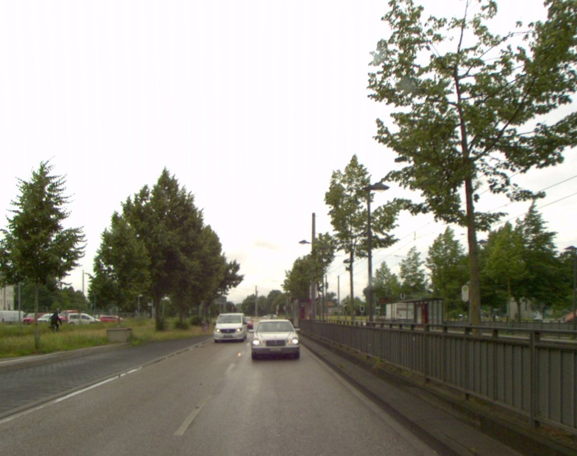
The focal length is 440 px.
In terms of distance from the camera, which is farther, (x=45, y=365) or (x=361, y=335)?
(x=45, y=365)

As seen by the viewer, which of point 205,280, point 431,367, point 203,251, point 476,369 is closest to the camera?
point 476,369

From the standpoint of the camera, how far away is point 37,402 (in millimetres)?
7930

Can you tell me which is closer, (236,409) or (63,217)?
(236,409)

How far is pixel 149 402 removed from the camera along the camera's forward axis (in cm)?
811

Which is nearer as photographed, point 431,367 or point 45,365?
point 431,367

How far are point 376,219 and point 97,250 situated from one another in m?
16.0

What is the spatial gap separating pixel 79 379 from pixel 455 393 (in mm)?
9597

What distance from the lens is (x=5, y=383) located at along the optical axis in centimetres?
986

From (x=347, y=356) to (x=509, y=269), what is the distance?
18.3 metres

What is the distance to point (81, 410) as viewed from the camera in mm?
7425

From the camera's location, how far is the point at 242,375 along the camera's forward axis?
39.0 ft

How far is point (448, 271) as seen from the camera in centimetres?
3615

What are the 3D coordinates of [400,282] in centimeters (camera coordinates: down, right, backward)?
(584, 1160, -4598)

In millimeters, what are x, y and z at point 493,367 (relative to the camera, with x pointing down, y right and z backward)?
(1520, 2239, -4687)

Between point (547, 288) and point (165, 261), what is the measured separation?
1443 inches

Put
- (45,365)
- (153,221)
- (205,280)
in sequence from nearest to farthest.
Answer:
(45,365) < (153,221) < (205,280)

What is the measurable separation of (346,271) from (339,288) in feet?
210

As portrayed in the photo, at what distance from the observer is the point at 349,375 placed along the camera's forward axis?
10124mm

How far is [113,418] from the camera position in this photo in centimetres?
666

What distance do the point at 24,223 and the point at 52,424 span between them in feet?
36.8

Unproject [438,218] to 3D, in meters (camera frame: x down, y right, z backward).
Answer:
(-0.10, 2.53, -7.77)

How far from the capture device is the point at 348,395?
27.5 feet
